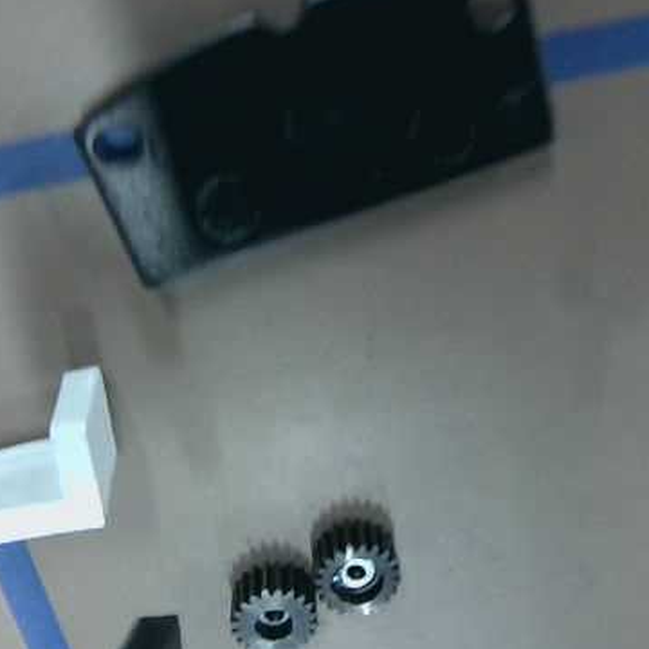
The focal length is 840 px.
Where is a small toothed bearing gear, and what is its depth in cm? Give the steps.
Location: (356, 561)
Edge pixels: (356, 520), (356, 612)
Size in the image = 612 - 520 = 92 px
Actual size: about 2.3 cm
Depth = focal length * actual size / size in the image = 840 * 2.3 / 92 = 21.0 cm
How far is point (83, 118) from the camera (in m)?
0.16
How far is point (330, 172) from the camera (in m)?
0.16
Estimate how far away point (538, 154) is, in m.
0.18
